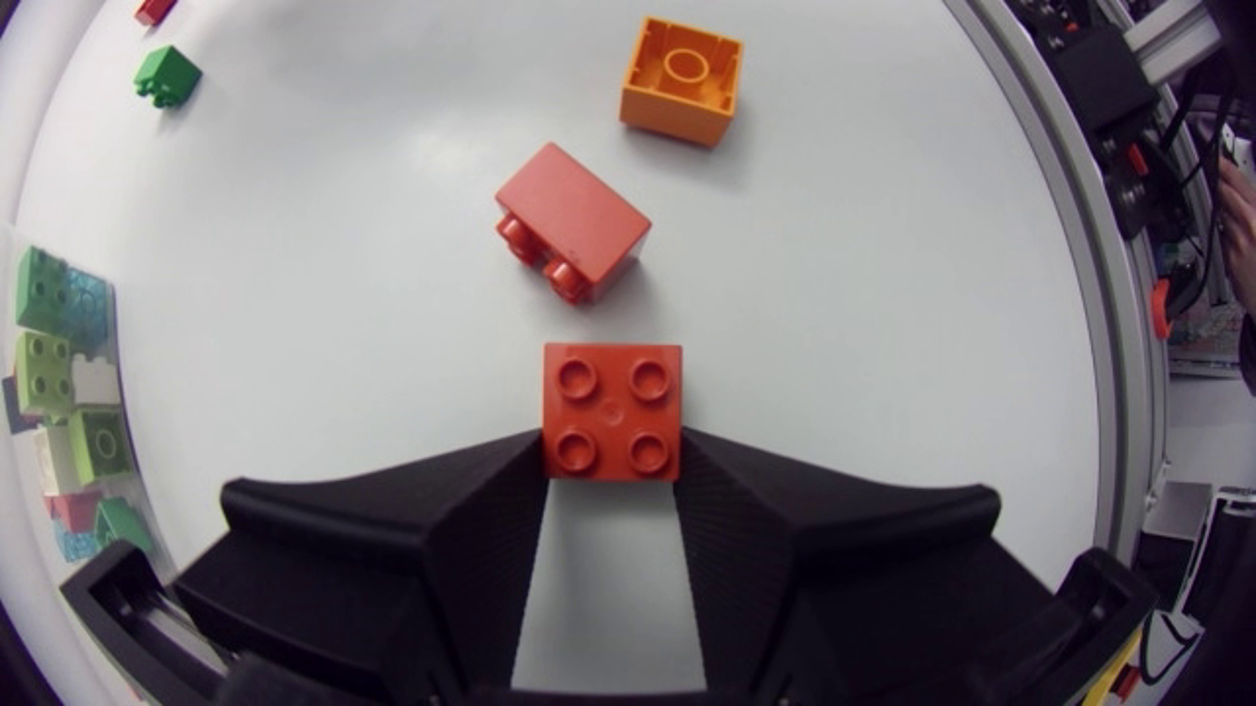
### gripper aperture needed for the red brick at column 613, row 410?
3.2 centimeters.

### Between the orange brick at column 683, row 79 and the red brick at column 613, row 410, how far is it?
9.3 centimeters.

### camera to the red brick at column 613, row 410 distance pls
10.0 centimeters.

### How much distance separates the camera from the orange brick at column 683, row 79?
11.3 centimeters.

